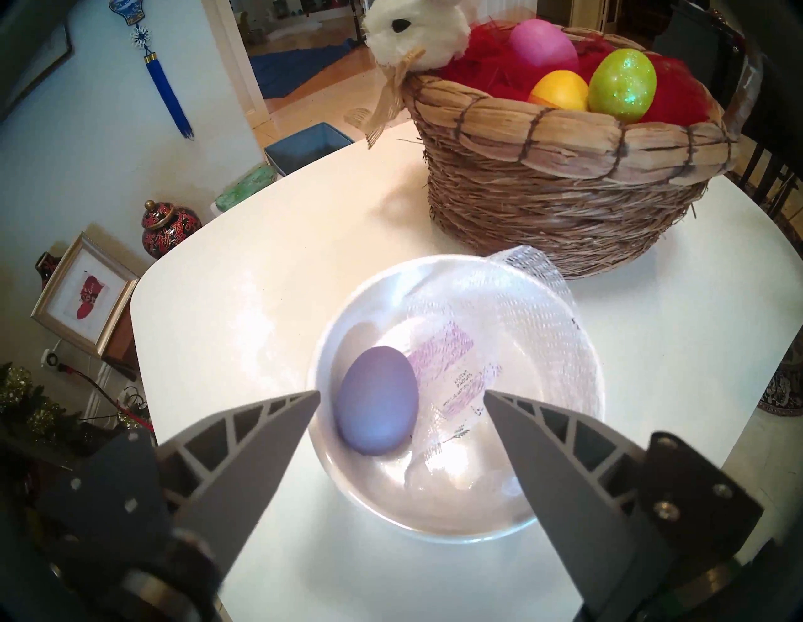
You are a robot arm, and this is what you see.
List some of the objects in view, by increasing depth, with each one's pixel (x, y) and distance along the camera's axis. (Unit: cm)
- green glitter egg: [623, 86], 12.3 cm
- white bowl: [465, 488], 13.1 cm
- purple egg: [376, 404], 13.9 cm
- white bunny figure: [393, 28], 14.3 cm
- wicker basket: [592, 192], 14.7 cm
- yellow egg: [562, 89], 14.8 cm
- pink egg: [540, 43], 16.7 cm
- clear plastic wrapper: [465, 334], 17.7 cm
- red black jar: [166, 225], 89.9 cm
- blue bin: [294, 152], 136.9 cm

